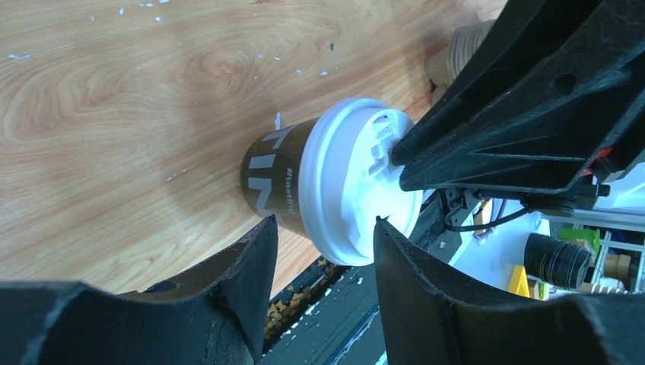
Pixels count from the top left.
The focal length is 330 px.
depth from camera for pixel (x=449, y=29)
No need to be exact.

0.41 m

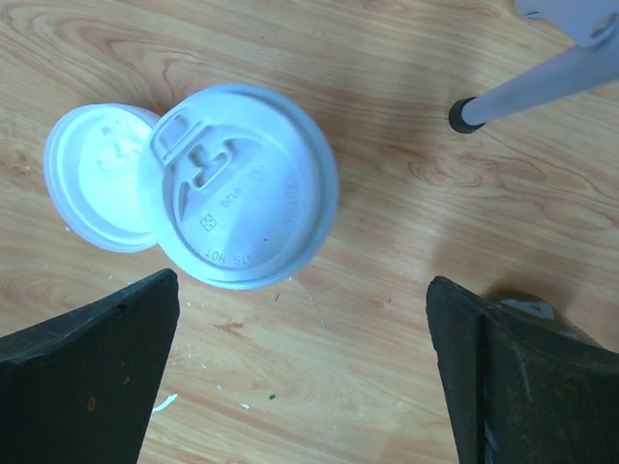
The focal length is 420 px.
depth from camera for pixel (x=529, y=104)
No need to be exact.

0.15 m

